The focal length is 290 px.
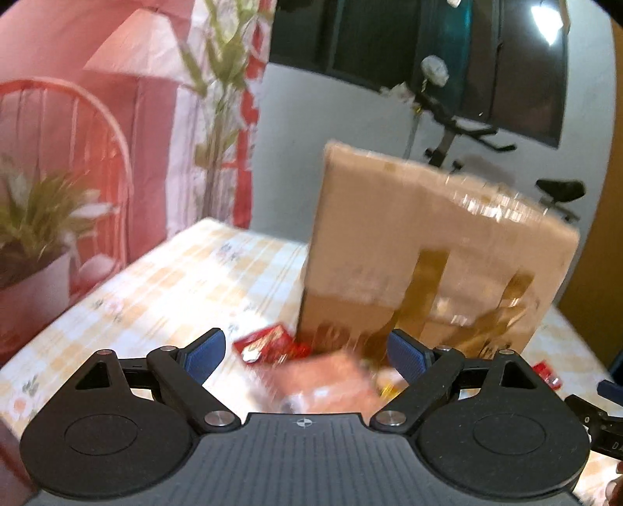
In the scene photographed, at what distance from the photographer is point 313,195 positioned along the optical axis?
1.411m

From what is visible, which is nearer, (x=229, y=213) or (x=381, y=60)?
(x=229, y=213)

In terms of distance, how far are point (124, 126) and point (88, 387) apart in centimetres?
44.7

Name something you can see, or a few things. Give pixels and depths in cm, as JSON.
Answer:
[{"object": "red packet", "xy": [269, 341], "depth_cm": 32.4}, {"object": "pinkish pack", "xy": [324, 380], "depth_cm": 23.5}, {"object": "cardboard box", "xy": [427, 249], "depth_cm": 24.4}]

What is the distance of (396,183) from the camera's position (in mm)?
224

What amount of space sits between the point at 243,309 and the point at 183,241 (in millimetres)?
245

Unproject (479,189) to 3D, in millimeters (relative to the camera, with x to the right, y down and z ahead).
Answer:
(150, -64, 212)

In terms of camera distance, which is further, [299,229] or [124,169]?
[299,229]

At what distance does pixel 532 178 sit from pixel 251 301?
1.476m

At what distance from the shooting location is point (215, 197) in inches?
28.71

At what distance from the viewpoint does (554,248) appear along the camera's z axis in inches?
8.60

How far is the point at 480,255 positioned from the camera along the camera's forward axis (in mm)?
236

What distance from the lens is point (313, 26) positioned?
1150 millimetres

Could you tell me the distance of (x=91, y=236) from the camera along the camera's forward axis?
0.367 metres

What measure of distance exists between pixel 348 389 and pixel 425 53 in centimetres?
212.7

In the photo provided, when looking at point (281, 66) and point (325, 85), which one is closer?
point (281, 66)

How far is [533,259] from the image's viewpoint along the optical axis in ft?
0.748

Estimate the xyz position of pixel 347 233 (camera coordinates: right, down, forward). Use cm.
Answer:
(3.8, -2.6, 25.1)
